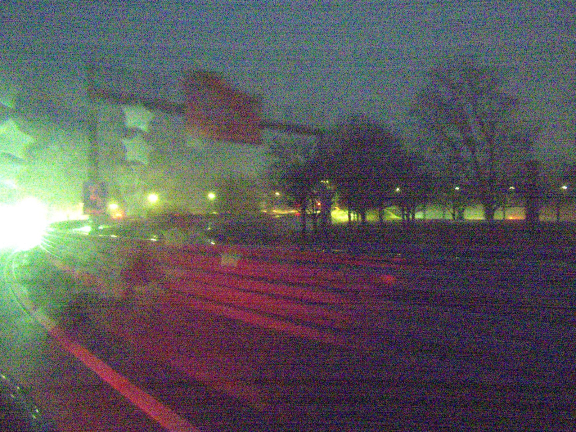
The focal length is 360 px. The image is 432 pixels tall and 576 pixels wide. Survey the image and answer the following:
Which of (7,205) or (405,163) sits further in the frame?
(7,205)

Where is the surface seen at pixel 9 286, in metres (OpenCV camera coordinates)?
(-6.52, 1.62, 8.73)

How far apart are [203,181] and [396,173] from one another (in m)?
16.5

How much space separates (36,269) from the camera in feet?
36.5

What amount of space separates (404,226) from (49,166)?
55591mm

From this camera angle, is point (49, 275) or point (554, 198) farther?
point (554, 198)

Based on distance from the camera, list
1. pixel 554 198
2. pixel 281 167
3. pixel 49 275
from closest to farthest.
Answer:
pixel 49 275 < pixel 554 198 < pixel 281 167

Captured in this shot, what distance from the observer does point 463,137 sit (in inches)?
1474

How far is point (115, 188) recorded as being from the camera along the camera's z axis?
14.1 metres

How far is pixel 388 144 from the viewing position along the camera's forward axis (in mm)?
27458

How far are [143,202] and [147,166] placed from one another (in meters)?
1.39

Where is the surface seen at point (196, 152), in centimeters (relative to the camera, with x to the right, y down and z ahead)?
(-415, -278, 1641)

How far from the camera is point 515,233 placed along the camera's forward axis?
1632 inches

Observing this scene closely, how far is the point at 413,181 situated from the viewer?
2644 centimetres

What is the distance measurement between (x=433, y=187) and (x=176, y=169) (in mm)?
31417

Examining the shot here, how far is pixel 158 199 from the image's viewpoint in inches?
569

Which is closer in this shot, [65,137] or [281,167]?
[65,137]

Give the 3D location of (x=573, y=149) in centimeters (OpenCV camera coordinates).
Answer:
(1538, -350, 1874)

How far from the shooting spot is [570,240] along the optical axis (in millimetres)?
33430

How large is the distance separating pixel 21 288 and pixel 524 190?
96.4 feet

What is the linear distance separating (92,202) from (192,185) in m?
4.22

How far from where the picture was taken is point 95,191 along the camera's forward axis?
1378cm

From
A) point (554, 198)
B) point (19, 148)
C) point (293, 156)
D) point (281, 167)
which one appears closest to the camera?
point (19, 148)
